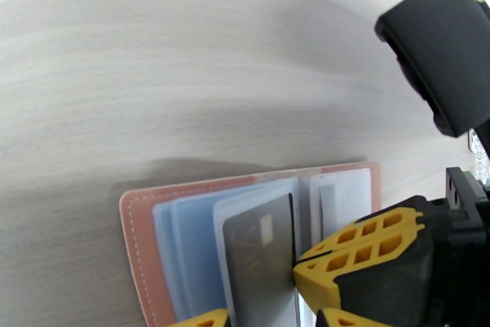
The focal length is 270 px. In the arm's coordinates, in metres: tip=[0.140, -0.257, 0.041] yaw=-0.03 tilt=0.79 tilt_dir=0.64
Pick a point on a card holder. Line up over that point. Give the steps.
Card holder: at (138, 248)
Going straight down, the gripper lands at: (253, 313)
Gap right in the picture ≈ -0.038 m
Gap up in the picture ≈ 0.028 m
Picture right, in the arm's axes = (cos(yaw), sin(yaw)) = (cos(-0.03), sin(-0.03)) = (1.000, -0.030)
Picture up, in the arm's axes = (-sin(yaw), cos(yaw)) = (0.030, 1.000)
Move = gap right × picture right + gap up × picture up = -0.038 × (1.000, -0.030) + 0.028 × (0.030, 1.000) = (-0.037, 0.029) m
Goal = tip + move = (0.140, -0.257) + (-0.037, 0.029) = (0.103, -0.228) m
Distance to move = √((-0.037)² + 0.029²) = 0.047 m
Lined up to begin with (within 0.02 m)? 0.047 ≥ 0.02, so no
